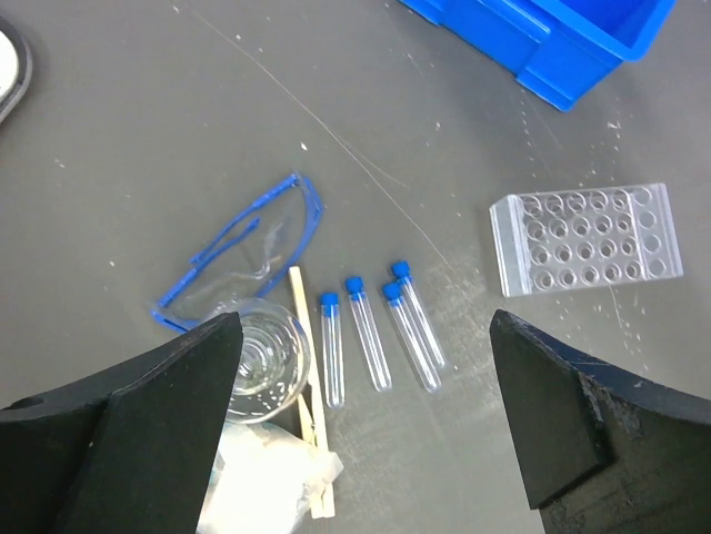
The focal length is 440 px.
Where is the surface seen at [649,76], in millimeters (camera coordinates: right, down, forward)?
(265, -176, 395)

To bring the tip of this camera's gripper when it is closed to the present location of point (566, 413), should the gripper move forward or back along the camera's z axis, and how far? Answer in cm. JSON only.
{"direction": "back", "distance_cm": 5.7}

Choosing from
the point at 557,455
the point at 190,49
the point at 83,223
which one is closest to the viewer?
the point at 557,455

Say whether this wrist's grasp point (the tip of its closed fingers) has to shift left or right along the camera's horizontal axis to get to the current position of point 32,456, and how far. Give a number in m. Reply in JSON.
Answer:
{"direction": "left", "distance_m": 0.045}

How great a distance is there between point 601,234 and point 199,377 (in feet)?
1.061

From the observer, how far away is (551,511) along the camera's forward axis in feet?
0.330

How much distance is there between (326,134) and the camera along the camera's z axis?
351 millimetres

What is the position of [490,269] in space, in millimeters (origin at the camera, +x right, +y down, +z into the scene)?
(105, 2, 352)

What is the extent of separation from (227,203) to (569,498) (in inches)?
11.82

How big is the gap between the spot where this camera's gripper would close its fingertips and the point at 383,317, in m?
0.189

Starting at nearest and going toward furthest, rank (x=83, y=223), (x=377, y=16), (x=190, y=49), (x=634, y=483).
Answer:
(x=634, y=483) < (x=83, y=223) < (x=190, y=49) < (x=377, y=16)

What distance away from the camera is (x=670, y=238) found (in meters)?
0.336

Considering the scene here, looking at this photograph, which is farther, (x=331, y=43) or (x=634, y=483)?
(x=331, y=43)

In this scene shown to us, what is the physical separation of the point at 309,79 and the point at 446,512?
0.355 metres

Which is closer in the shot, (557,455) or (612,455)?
(612,455)

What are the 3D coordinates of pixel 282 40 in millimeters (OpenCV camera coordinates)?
(-65, -188, 358)

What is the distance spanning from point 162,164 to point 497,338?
0.292 m

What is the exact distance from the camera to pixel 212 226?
33.0cm

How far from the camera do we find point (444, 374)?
336mm

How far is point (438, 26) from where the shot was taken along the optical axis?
0.375m

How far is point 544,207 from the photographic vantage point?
33.1cm

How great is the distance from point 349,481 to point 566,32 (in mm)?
359

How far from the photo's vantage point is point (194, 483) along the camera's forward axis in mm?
111

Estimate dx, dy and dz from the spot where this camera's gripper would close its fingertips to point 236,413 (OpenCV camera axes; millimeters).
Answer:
(-80, 73, 124)

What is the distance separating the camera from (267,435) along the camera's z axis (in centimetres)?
28.8

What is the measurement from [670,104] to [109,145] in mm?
484

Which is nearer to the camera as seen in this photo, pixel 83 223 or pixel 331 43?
pixel 83 223
